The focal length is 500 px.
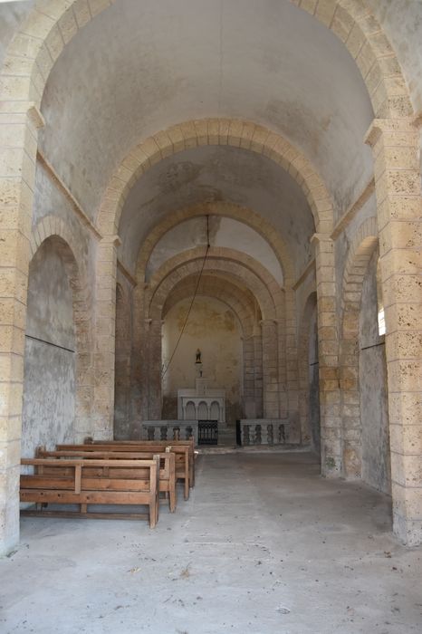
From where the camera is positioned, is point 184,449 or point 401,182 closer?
point 401,182

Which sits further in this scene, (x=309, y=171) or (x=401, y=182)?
(x=309, y=171)

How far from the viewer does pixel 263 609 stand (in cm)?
358

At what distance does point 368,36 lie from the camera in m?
6.01

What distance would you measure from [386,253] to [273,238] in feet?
30.4

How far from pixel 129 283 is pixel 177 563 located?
9894 millimetres

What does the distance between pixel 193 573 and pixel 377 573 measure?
158 centimetres

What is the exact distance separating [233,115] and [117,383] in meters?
7.01

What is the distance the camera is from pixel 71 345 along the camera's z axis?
29.4 ft

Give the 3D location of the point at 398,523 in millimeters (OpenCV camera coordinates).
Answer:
(1994, 2196, 5344)

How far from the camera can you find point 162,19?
293 inches

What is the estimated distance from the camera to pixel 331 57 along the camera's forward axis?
7305mm

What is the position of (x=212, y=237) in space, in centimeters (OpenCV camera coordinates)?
(4, -257, 1633)

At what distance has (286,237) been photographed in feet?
47.0

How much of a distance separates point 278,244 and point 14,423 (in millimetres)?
11028

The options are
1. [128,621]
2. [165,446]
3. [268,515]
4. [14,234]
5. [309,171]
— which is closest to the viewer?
[128,621]

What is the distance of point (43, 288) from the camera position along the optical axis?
779 cm

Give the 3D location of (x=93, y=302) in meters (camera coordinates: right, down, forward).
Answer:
(-2.23, -0.27, 9.59)

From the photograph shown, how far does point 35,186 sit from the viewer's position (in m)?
6.52

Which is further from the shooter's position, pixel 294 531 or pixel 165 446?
pixel 165 446

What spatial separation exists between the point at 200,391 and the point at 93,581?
585 inches

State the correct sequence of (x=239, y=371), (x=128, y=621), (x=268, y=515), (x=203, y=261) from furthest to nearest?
(x=239, y=371) → (x=203, y=261) → (x=268, y=515) → (x=128, y=621)

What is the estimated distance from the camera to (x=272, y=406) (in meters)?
15.3
